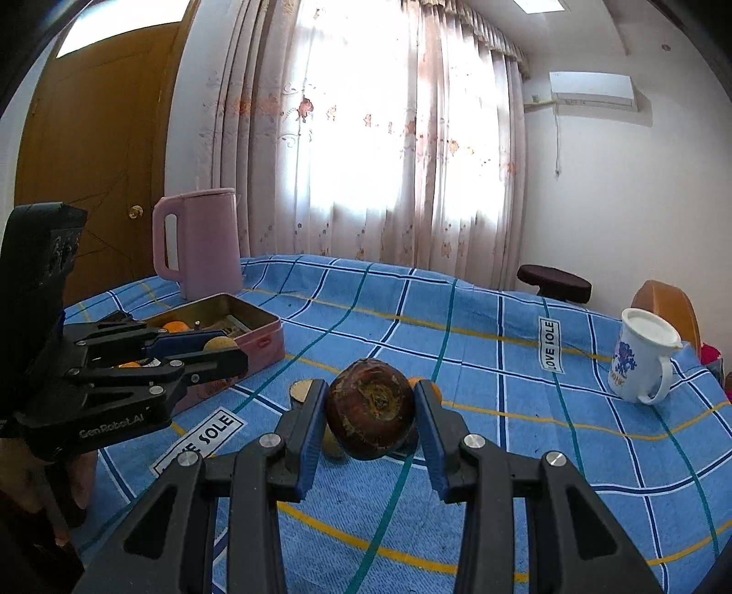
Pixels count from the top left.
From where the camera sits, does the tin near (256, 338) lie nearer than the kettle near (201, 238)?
Yes.
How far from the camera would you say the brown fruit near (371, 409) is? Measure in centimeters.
~10.2 cm.
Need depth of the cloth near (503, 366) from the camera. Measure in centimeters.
~31.5 cm.
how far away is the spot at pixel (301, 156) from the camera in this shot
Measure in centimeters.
~104.4 cm.
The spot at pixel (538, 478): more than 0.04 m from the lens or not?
Yes.
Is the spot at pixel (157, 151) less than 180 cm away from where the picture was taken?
Yes.
